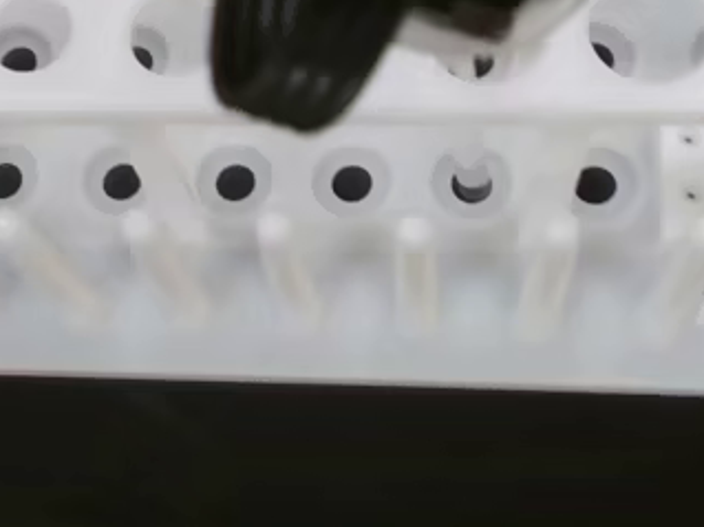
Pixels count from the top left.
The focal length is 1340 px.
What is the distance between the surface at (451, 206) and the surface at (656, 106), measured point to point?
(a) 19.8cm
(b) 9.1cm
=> b
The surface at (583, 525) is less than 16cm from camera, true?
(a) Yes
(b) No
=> b
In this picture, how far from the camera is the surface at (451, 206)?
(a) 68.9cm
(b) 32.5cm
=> b
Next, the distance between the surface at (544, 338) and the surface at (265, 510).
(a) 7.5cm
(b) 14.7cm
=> a
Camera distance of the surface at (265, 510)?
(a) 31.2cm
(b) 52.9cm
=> a
